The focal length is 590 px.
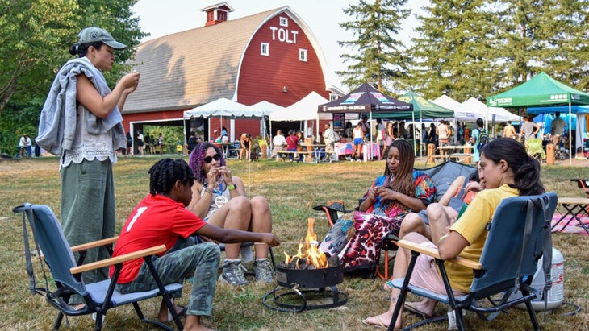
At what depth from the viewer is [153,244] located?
3383 mm

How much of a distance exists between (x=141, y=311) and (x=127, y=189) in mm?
8737

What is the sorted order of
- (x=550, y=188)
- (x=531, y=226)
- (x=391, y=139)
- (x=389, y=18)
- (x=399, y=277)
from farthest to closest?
(x=389, y=18) > (x=391, y=139) > (x=550, y=188) > (x=399, y=277) > (x=531, y=226)

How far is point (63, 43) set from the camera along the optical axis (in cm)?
2483

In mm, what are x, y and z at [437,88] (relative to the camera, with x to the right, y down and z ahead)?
(9551, -5165, 39594)

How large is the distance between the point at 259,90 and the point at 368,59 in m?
12.0

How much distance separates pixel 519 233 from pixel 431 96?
3844 centimetres

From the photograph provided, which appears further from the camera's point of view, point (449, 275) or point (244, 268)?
point (244, 268)

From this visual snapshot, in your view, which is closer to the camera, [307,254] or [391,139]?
[307,254]

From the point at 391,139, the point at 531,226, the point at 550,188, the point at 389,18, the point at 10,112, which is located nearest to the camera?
the point at 531,226

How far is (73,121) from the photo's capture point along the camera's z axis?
11.7 feet

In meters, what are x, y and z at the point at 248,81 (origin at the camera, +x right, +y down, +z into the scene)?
(-2.43, -4.39, 31.08)

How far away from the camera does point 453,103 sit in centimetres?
2484

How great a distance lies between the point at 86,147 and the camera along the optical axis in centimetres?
366

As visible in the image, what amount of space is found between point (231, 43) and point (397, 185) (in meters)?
27.8

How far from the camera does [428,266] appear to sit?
3496 mm

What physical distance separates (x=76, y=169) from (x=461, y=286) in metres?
2.39

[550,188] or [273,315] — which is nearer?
[273,315]

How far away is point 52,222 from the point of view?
120 inches

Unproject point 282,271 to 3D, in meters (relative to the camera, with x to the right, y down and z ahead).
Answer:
(-0.08, 0.71, 3.96)

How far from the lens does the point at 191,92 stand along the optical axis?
32812 mm

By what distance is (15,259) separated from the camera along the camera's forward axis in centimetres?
567

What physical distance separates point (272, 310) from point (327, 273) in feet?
1.63
